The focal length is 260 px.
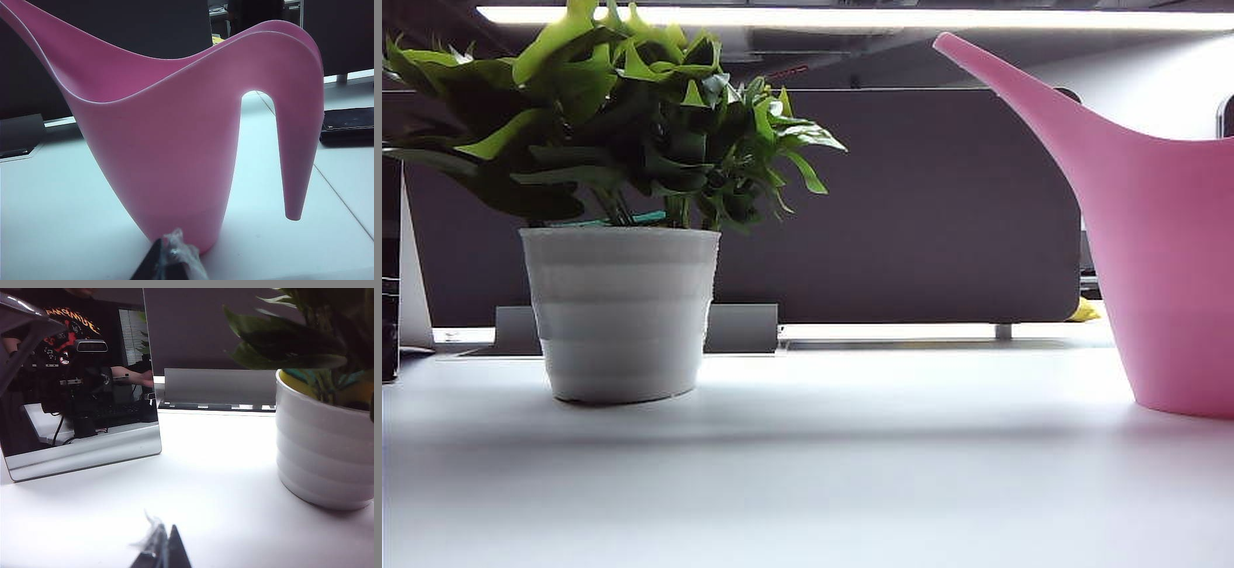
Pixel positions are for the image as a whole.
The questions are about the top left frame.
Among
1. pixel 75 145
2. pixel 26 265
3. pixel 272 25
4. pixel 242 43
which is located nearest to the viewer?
pixel 242 43

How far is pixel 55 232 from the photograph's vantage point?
0.343m

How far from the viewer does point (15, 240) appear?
0.341 m

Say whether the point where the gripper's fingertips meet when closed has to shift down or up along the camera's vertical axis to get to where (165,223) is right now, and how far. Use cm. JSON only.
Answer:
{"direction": "down", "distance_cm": 3.8}

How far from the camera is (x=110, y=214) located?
35.9 cm

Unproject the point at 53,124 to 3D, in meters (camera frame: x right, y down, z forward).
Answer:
(-0.363, -0.039, 0.705)

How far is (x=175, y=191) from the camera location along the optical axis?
0.690ft

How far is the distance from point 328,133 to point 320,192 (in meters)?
0.124

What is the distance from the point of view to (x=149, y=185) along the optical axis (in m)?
0.204

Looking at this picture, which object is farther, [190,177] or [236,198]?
[236,198]

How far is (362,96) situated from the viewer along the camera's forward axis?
1.860 ft

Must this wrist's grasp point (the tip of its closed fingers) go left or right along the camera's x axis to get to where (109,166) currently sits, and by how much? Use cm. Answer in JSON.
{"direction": "left", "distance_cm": 5.2}

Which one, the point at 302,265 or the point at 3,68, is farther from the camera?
the point at 3,68

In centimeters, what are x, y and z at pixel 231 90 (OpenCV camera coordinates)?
(2.6, -3.1, 16.8)

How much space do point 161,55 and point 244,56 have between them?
18.78 inches

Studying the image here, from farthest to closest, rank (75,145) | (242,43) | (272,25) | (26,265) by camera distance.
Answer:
(75,145), (26,265), (272,25), (242,43)

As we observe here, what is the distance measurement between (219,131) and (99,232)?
0.755ft

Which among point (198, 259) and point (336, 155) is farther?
point (336, 155)

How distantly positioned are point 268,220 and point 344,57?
1.644 ft

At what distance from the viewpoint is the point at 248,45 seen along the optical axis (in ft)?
0.488

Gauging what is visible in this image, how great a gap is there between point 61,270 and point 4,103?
19.52 inches

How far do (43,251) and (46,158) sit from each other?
0.262 metres

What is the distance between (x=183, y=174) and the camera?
20.1cm

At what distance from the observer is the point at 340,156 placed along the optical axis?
1.286 feet

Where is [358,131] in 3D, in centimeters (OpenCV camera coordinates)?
(25.4, -1.2, 40.3)

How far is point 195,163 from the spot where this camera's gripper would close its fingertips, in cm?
10.5

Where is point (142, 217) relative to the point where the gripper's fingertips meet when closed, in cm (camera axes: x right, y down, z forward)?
(-3.3, 3.2, 13.9)
